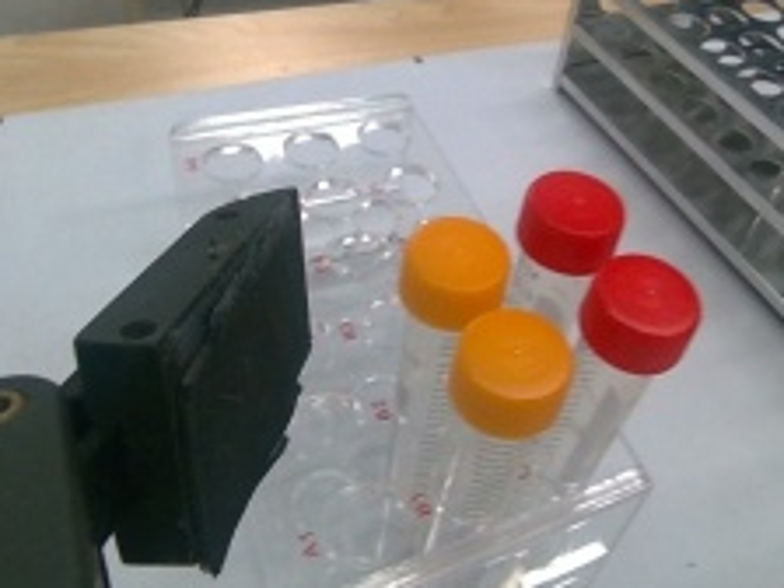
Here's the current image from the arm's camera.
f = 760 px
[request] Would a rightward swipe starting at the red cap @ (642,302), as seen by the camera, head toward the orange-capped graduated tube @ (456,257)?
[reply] No.
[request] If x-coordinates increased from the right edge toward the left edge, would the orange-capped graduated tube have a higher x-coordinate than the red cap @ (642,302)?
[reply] Yes.
